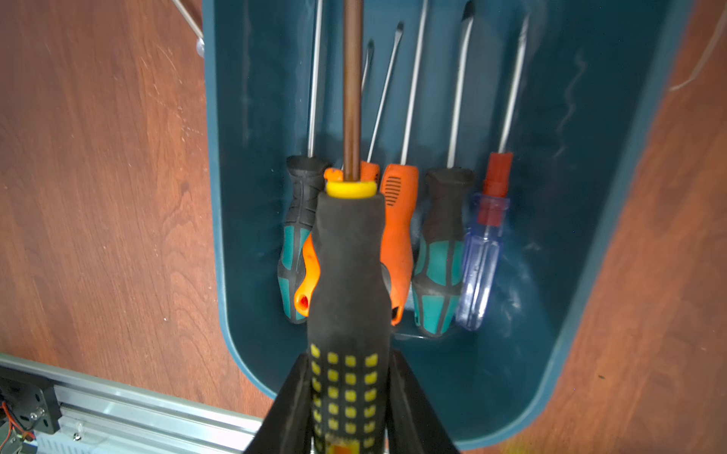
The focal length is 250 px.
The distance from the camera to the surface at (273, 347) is 164 mm.
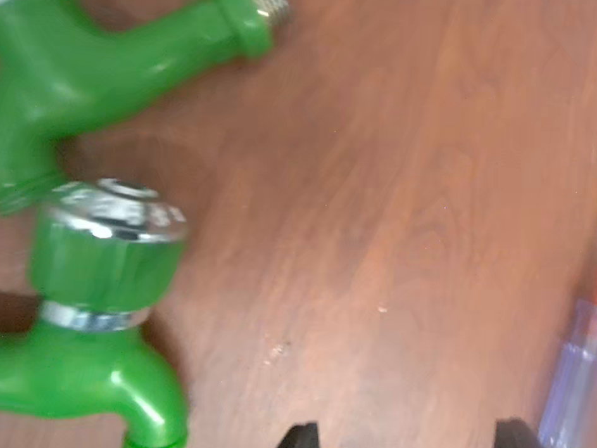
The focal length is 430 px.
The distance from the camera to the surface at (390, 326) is 195 mm.
